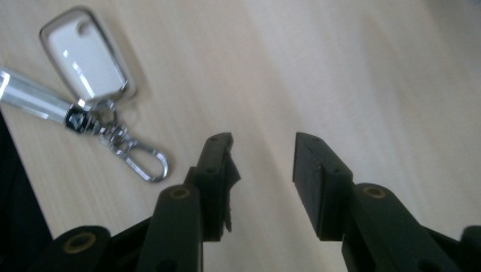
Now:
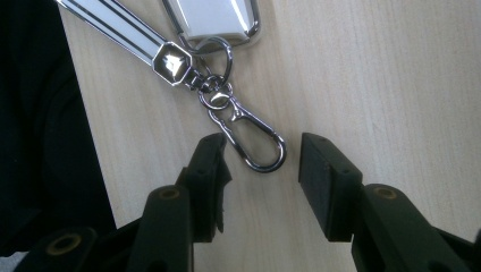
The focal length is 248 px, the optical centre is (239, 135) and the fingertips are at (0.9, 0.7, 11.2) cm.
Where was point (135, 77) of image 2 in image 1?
[58, 135]
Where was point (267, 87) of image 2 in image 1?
[149, 122]
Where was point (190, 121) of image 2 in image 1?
[102, 158]
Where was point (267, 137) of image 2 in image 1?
[157, 157]
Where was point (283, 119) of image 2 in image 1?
[165, 141]
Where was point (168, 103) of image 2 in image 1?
[84, 149]
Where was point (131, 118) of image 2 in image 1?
[59, 165]
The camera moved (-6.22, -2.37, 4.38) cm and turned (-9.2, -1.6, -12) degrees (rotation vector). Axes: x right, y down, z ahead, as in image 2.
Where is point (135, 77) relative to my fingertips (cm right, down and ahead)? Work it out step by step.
Same point in image 1: (58, 135)
Lens distortion: small
With the camera's turn undone = (58, 135) rotated by (9.2, 1.6, 12) degrees = (72, 58)
Shift in x = 72 - 135 = -63 px
Pixels from centre = 72 - 239 = -167 px
Depth = (focal length · move right - pixels from centre · move ahead) / shift = (248 · (-6.22) - (-167) · 4.38) / (-63) = (-1542.56 - (-731.46)) / (-63) = -811.1 / (-63) = 12.9 cm
Right of the camera = (x - centre x) · depth / focal length = (135 - 239) · 12.9 / 248 = -5.4 cm
Down from the camera = (y - centre y) · depth / focal length = (77 - 135) · 12.9 / 248 = -3.0 cm
From the fingertips = (right, down, depth) - fingertips = (-5.4, -3.0, 12.9) - (0.9, 0.7, 11.2) = (-6.3, -3.7, 1.7) cm
Would the fingertips close on that exact spot? no
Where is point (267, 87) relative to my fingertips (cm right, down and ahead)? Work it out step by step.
Same point in image 1: (149, 122)
Lens distortion: small
With the camera's turn undone = (149, 122) rotated by (9.2, 1.6, 12) degrees = (163, 64)
Shift in x = 163 - 267 = -104 px
Pixels from centre = 163 - 239 = -76 px
Depth = (focal length · move right - pixels from centre · move ahead) / shift = (248 · (-6.22) - (-76) · 4.38) / (-104) = (-1542.56 - (-332.88)) / (-104) = -1209.68 / (-104) = 11.6 cm
Right of the camera = (x - centre x) · depth / focal length = (267 - 239) · 11.6 / 248 = 1.3 cm
Down from the camera = (y - centre y) · depth / focal length = (87 - 135) · 11.6 / 248 = -2.2 cm
From the fingertips = (right, down, depth) - fingertips = (1.3, -2.2, 11.6) - (0.9, 0.7, 11.2) = (0.4, -2.9, 0.4) cm
Would the fingertips close on that exact spot? no
